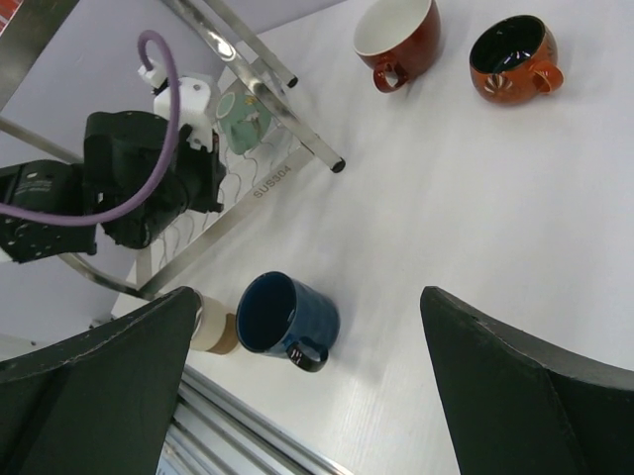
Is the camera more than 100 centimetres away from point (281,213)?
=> no
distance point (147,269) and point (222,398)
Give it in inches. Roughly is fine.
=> approximately 11 inches
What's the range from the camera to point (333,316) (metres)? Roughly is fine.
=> approximately 0.45 metres
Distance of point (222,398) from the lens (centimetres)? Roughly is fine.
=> approximately 52 centimetres
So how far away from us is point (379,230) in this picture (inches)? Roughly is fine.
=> approximately 19 inches
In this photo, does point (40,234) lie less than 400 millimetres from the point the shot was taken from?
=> yes
